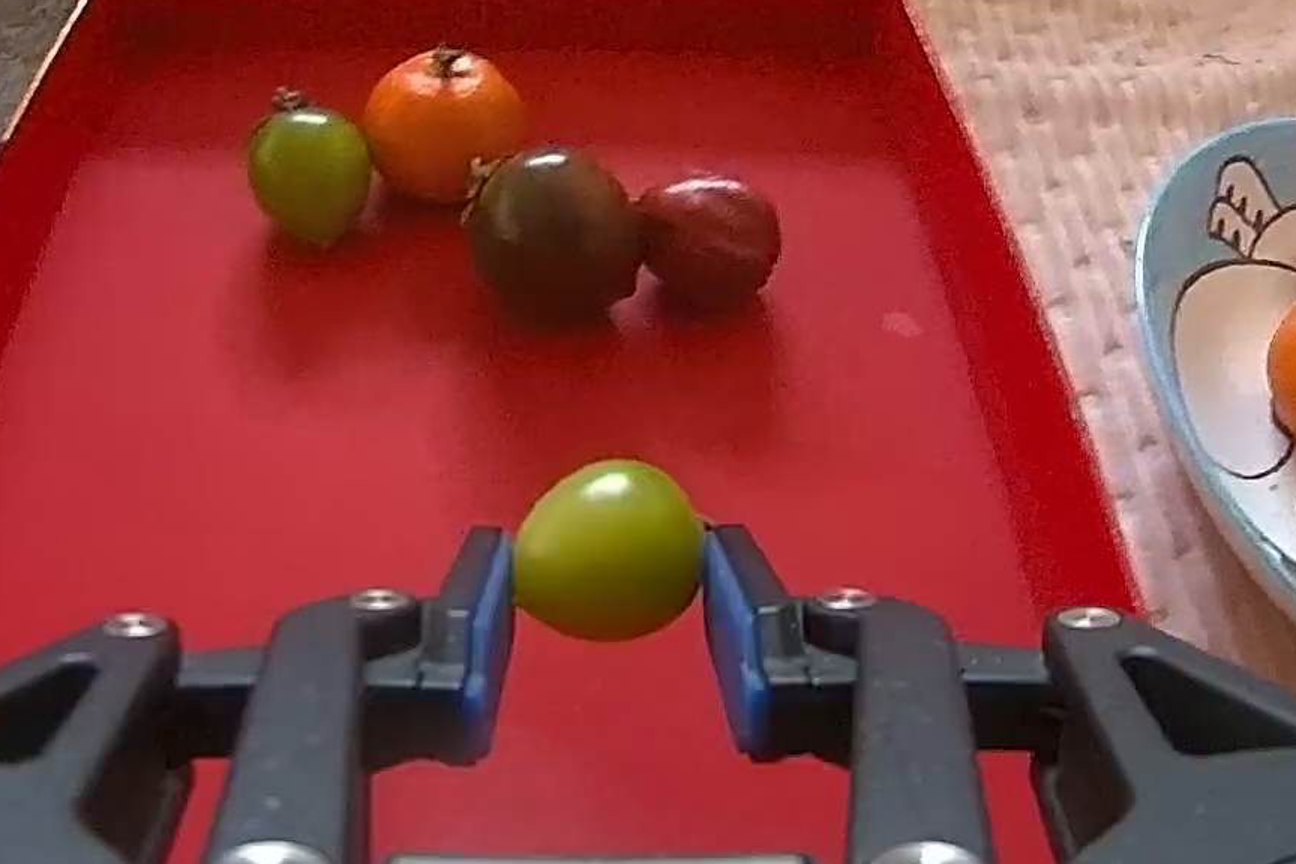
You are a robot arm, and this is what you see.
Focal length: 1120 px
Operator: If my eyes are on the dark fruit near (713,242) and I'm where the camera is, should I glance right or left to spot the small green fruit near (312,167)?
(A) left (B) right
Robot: A
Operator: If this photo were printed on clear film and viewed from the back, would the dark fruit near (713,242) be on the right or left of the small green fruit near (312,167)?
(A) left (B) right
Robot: A
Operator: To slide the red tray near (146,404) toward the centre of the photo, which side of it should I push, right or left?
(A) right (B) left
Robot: B
